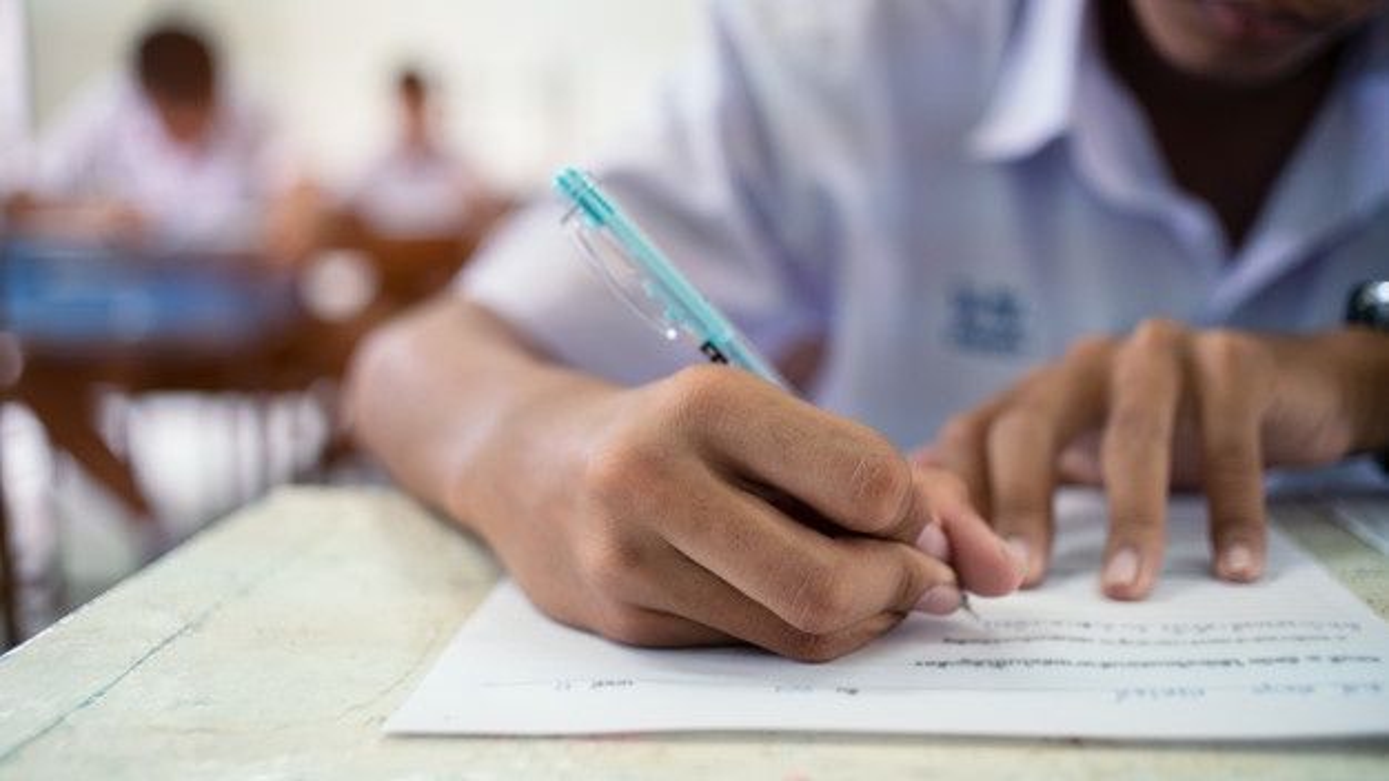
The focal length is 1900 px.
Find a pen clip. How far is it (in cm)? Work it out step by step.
Location: (624, 278)
Opposite edges: (566, 216), (680, 336)
Size in the image = sqrt((680 - 566)^2 + (336 - 216)^2) = 166 px
Real size: about 3.5 cm
Depth = focal length * real size / size in the image = 1900 * 3.5 / 166 = 40.1 cm
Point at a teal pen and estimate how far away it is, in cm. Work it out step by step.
Location: (657, 285)
Opposite edges: (555, 178), (981, 622)
Size in the image = sqrt((981 - 555)^2 + (622 - 178)^2) = 615 px
Real size: about 13.0 cm
Depth = focal length * real size / size in the image = 1900 * 13.0 / 615 = 40.2 cm
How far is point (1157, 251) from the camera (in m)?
0.592
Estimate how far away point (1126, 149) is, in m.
0.575
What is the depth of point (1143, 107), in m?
0.602
